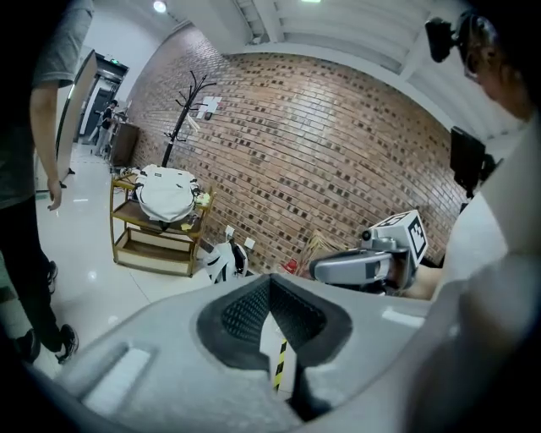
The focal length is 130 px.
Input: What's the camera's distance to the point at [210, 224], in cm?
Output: Approximately 131.6 cm
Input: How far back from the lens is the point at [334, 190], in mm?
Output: Approximately 951 mm
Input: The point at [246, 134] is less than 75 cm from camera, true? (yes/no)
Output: No
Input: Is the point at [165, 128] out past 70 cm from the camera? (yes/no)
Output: Yes
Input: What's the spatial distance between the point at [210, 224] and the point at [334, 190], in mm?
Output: Approximately 1252 mm
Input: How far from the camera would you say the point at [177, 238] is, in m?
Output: Approximately 1.059 m
